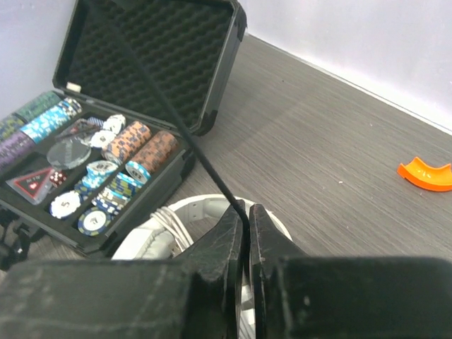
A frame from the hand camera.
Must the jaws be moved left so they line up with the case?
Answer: yes
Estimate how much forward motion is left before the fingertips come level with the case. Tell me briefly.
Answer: Roughly 41.3 cm ahead of the tips.
